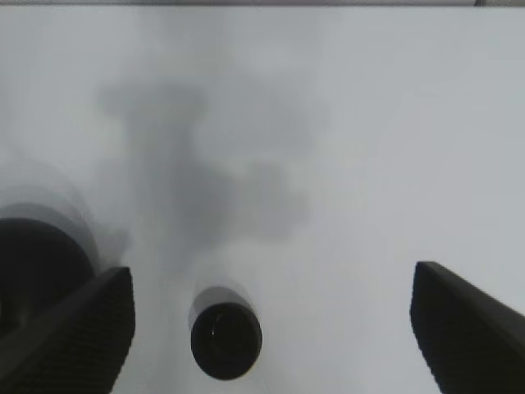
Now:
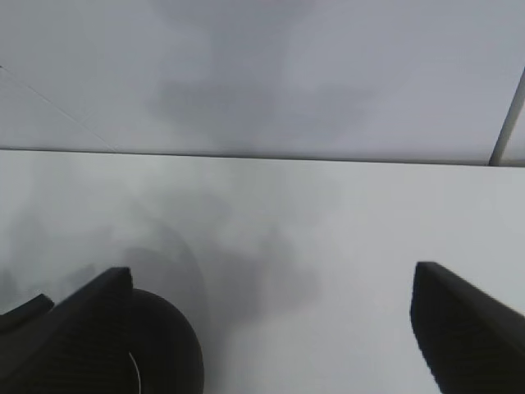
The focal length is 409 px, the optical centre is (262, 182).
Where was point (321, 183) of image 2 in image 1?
[303, 42]
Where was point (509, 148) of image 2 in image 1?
out of view
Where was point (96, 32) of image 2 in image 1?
out of view
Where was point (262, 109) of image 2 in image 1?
out of view
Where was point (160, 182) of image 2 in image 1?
[118, 45]
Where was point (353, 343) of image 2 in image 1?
[331, 210]
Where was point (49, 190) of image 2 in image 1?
out of view
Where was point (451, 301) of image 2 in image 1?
on the gripper
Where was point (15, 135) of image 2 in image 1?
out of view
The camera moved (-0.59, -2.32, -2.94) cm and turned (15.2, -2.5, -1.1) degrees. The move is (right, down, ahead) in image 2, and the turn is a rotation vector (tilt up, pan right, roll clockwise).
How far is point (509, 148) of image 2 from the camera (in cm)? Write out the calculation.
Match in image 1: out of view, so can't triangulate
Estimated depth ≈ 36.9 cm
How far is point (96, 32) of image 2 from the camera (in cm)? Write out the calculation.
Match in image 1: out of view, so can't triangulate
Estimated depth ≈ 31.7 cm
